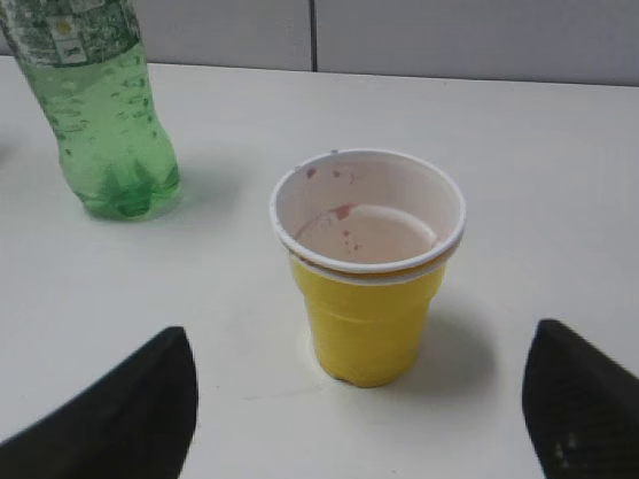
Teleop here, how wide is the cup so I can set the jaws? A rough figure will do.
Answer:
63 mm or so.
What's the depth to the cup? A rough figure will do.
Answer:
It's 246 mm away.
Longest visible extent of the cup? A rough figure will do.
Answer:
It measures roughly 91 mm.
